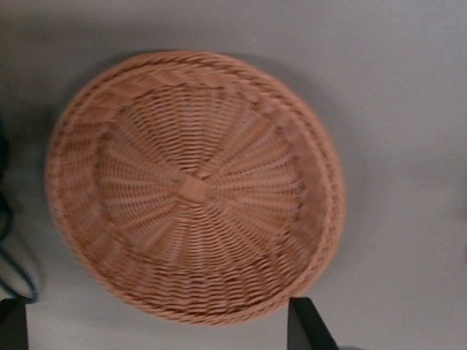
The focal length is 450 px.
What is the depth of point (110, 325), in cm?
58.2
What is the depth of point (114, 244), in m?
0.50
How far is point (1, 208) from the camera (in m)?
0.53
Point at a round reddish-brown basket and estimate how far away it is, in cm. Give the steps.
Location: (195, 188)
Edges: (91, 81), (301, 291)
Size in the image = sqrt((301 - 91)^2 + (291 - 81)^2) = 297 px
True size ≈ 28.8 cm
Distance = focal length * true size / size in the image = 450 * 28.8 / 297 = 43.6 cm
